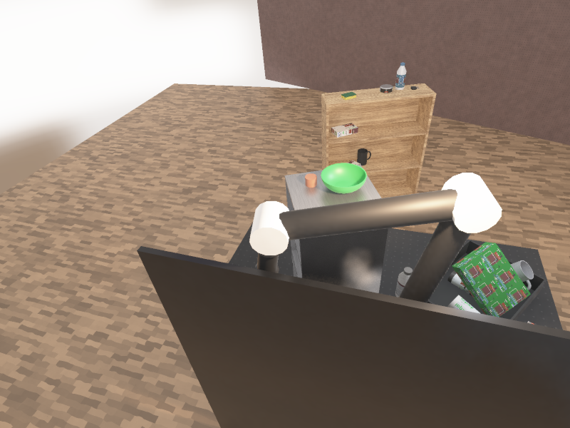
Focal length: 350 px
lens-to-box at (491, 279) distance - 123cm
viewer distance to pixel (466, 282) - 126cm
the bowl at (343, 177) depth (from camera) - 112cm
